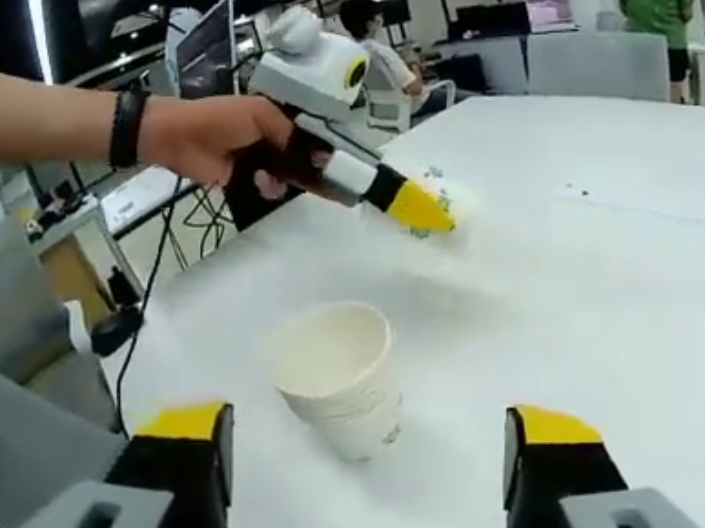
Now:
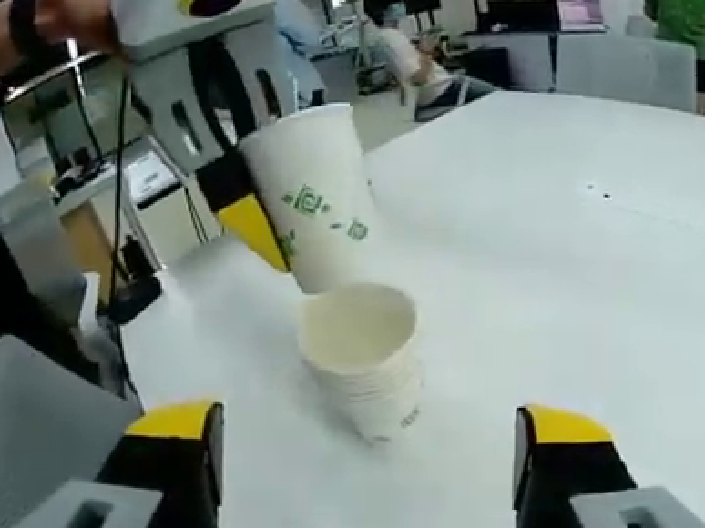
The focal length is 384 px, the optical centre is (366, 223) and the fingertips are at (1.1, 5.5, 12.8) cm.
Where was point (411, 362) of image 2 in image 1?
[387, 379]
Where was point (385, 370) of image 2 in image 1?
[359, 390]
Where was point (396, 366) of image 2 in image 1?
[371, 386]
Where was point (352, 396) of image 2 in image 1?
[327, 418]
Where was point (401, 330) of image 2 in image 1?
[372, 350]
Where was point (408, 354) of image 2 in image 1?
[384, 372]
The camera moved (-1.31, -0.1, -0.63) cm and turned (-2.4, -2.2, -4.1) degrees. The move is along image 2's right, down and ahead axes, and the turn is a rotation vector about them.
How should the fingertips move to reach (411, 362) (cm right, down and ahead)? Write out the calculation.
Same point in image 1: (387, 379)
Lens distortion: too large to triangulate
Depth by eye ~ 20.3 cm
Right of the camera ~ 2.5 cm
Down from the camera ~ 7.7 cm
Offset = (right, down, depth) - fingertips = (2.5, 7.7, 20.3) - (1.1, 5.5, 12.8) = (1.4, 2.2, 7.5) cm
Would closing now pinch that exact spot? no
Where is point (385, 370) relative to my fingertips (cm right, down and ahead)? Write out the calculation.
Same point in image 1: (359, 390)
Lens distortion: too large to triangulate
Depth by eye ~ 19.2 cm
Right of the camera ~ 1.0 cm
Down from the camera ~ 7.7 cm
Offset = (right, down, depth) - fingertips = (1.0, 7.7, 19.2) - (1.1, 5.5, 12.8) = (-0.1, 2.2, 6.4) cm
Would closing now pinch that exact spot? no
